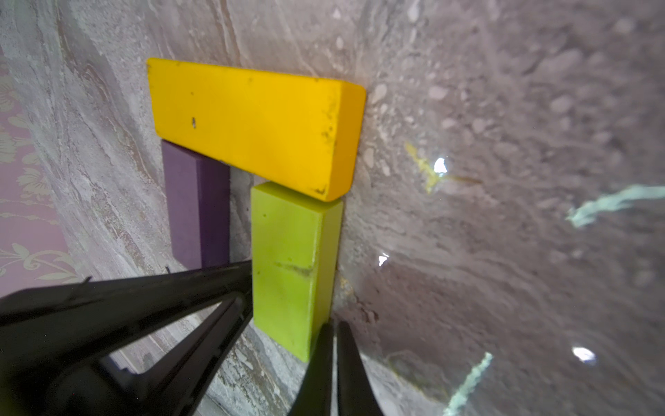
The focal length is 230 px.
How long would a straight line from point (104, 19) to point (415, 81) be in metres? 0.176
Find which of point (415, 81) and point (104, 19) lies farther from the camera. point (104, 19)
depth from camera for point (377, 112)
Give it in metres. 0.067
